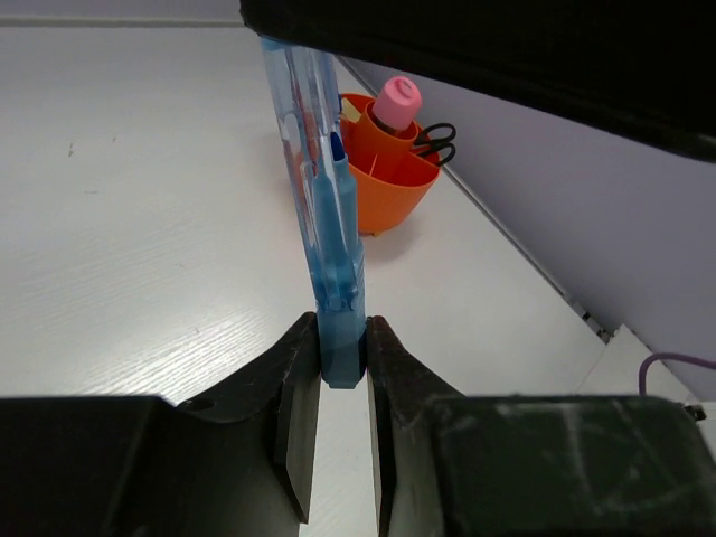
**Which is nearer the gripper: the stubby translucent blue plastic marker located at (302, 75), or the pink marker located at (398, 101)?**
stubby translucent blue plastic marker

